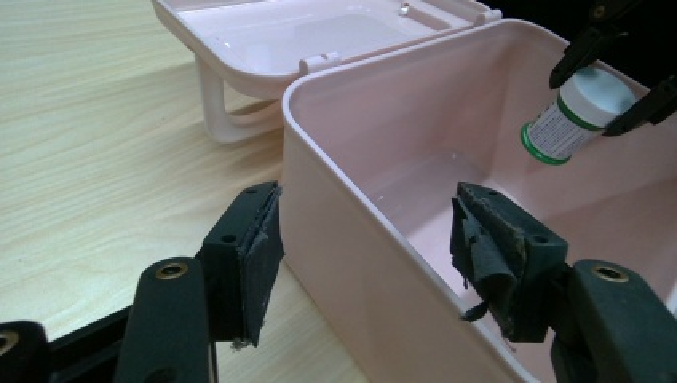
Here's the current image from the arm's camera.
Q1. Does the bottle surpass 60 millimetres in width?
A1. No

